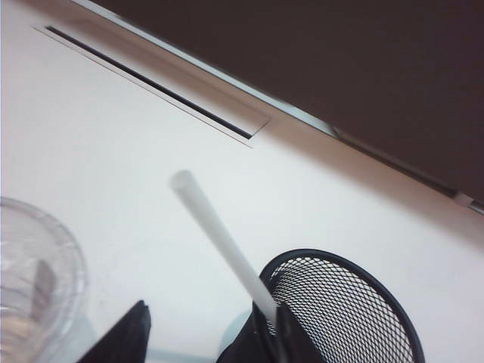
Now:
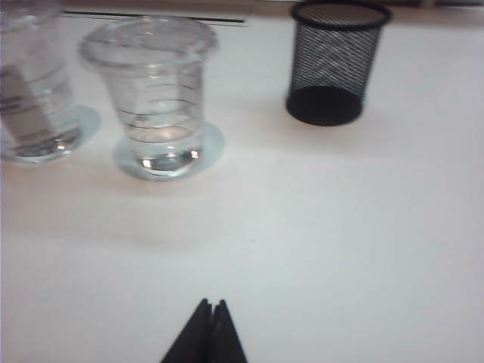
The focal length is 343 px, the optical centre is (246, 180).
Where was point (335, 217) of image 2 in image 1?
out of view
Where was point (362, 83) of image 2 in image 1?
out of view
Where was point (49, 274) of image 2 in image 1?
out of view
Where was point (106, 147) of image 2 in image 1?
out of view
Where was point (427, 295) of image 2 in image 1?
out of view
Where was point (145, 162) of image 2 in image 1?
out of view
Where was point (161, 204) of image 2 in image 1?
out of view
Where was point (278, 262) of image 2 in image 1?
out of view
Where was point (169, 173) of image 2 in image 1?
out of view
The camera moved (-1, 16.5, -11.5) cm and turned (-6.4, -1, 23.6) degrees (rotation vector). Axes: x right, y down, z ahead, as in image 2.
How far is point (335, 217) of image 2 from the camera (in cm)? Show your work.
Same point in image 1: out of view, so can't triangulate
Depth ≈ 26.0 cm
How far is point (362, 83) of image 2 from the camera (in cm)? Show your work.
Same point in image 1: out of view, so can't triangulate
Depth ≈ 34.1 cm
